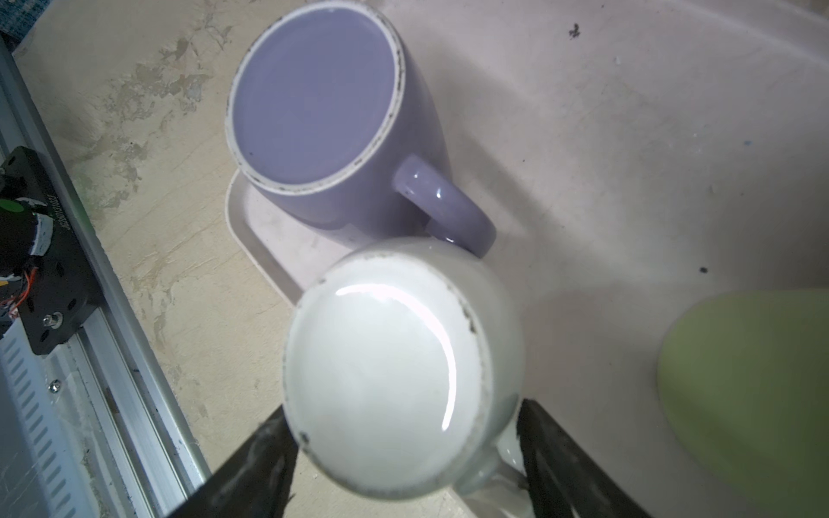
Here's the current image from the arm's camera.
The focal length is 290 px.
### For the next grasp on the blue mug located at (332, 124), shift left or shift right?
Left, judging by the image.

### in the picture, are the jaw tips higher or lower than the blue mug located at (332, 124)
In the picture, the jaw tips appear lower than the blue mug located at (332, 124).

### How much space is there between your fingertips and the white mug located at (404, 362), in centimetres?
The white mug located at (404, 362) is 3.9 cm away.

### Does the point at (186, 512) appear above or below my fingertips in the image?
The point at (186, 512) appears below the fingertips in the image.

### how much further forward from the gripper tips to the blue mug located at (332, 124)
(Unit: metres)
About 0.050 m along the axis.

